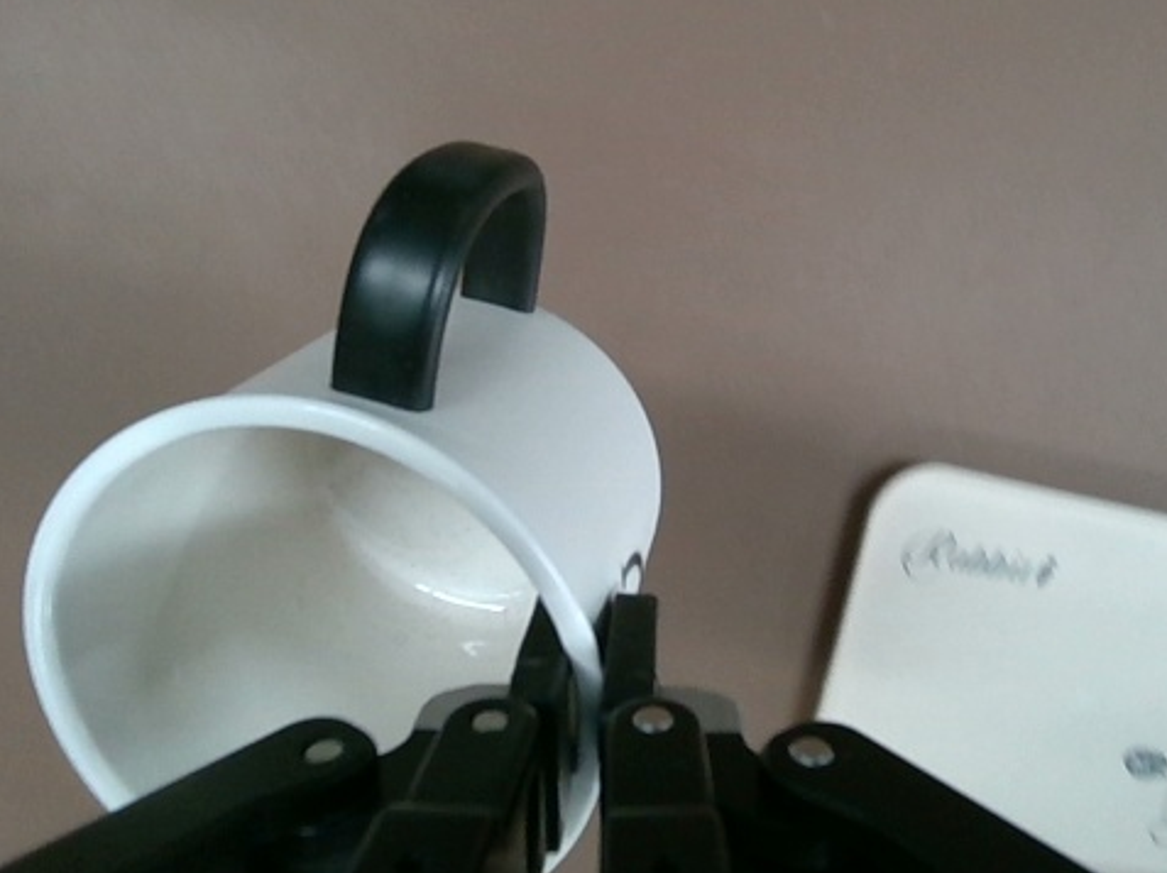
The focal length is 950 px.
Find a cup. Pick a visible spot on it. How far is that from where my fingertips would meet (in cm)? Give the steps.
Where the fingertips would meet: pixel (594, 681), depth ~ 16.4 cm
Cup: pixel (329, 539), depth ~ 20.3 cm
Forward = object depth - fingertip depth = 20.3 - 16.4 = 3.9 cm
Right of the fingertips ~ -6.0 cm
Down from the fingertips ~ -1.6 cm
Total distance = sqrt(forward**2 + right**2 + down**2) = sqrt(3.9**2 + (-6.0)**2 + (-1.6)**2) = 7.3 cm
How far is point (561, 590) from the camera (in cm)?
13.4
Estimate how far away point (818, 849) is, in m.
0.105
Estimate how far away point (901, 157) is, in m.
0.488
